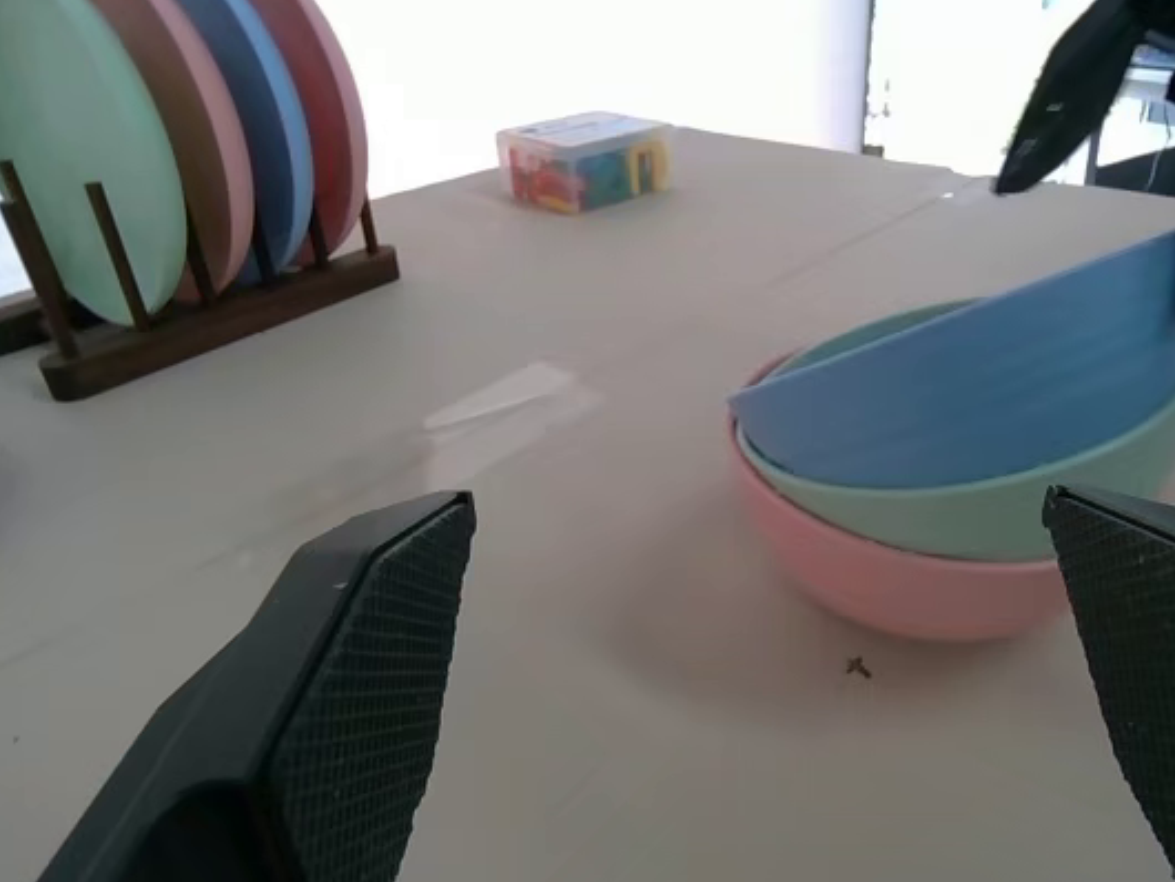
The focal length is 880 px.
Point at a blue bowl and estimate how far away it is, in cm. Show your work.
Position in the image: (976, 384)
Edges: (955, 310), (1004, 473)
Apparent size = sqrt((1004 - 955)^2 + (473 - 310)^2) = 170 px
Actual size: about 4.3 cm
Depth = focal length * actual size / apparent size = 880 * 4.3 / 170 = 22.3 cm
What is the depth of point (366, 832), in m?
0.070
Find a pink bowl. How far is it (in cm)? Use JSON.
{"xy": [876, 583], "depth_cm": 24.4}
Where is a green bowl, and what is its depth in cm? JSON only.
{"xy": [972, 519], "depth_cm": 22.3}
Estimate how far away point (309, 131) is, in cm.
49.3
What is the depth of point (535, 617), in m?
0.290
